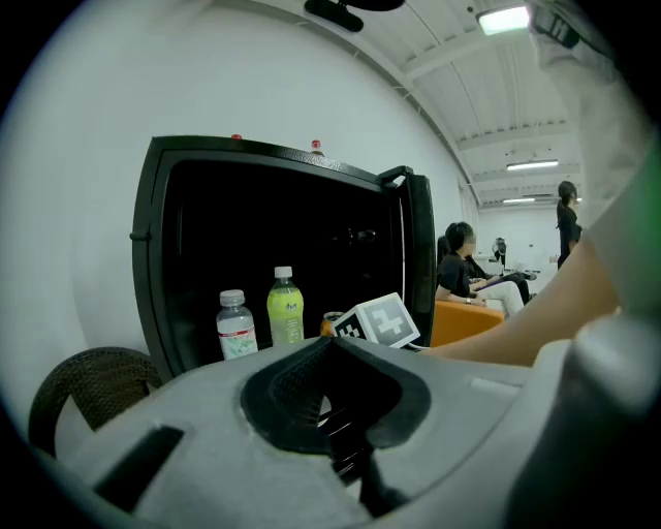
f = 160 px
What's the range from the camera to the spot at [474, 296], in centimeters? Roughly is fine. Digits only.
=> 96
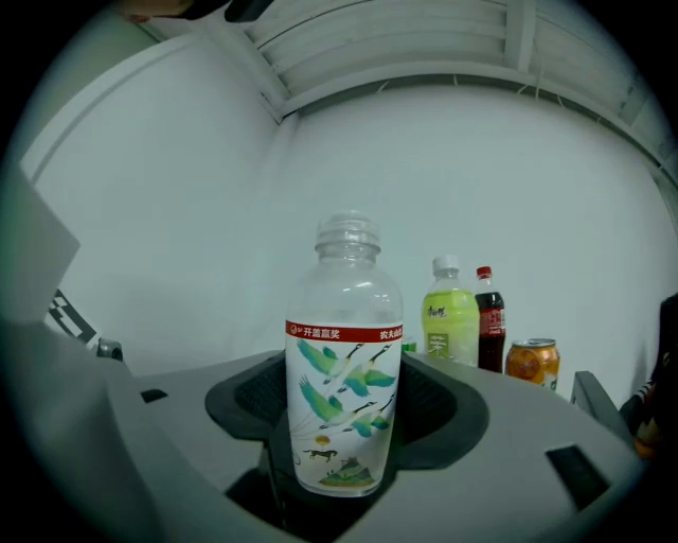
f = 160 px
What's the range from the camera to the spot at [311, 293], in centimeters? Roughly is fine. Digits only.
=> 9
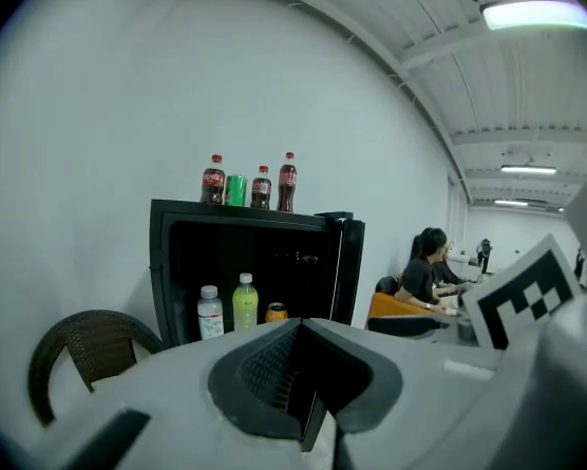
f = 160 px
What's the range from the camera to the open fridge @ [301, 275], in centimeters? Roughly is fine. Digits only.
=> 42
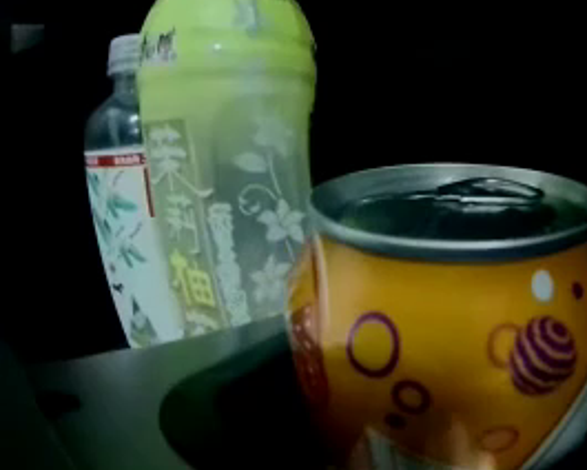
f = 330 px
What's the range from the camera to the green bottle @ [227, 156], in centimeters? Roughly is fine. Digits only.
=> 10
